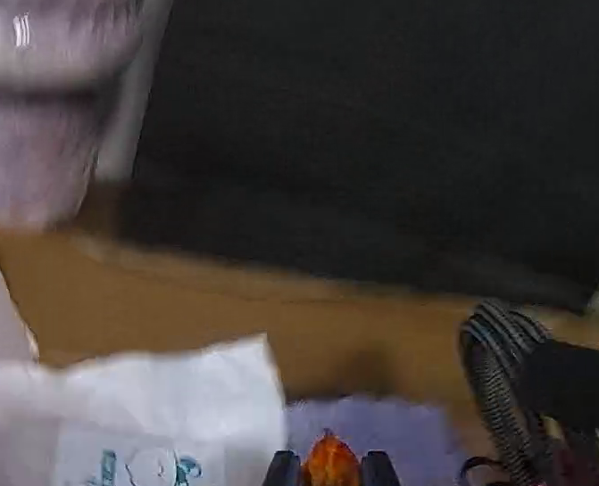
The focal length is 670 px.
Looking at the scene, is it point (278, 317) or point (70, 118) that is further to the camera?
point (70, 118)

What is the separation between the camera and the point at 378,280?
13.33 inches

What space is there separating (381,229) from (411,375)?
3.03 inches

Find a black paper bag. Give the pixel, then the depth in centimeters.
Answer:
(455, 47), 27.9 centimeters

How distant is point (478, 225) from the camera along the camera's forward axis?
32.0 centimetres

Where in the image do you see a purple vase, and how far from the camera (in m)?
[27,11], 0.265 m

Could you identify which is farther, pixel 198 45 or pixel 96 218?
pixel 96 218

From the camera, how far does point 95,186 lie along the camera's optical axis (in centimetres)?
38.3

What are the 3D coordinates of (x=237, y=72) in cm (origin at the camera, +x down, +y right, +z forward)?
(-7.6, -2.8, 28.8)

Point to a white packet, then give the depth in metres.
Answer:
(152, 422), 0.224 metres

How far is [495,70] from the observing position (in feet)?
0.926

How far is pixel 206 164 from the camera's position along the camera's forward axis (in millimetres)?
311

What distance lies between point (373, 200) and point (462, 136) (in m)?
0.052

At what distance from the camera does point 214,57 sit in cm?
28.5

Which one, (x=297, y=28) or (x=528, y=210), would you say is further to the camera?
(x=528, y=210)

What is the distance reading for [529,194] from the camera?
30.9cm

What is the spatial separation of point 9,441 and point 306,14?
0.206 m

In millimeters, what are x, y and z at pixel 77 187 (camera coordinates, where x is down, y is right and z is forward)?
(-32, -124, 357)

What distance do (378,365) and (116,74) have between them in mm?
189

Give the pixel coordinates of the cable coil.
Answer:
(504, 395)

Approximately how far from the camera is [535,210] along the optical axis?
31.3 cm
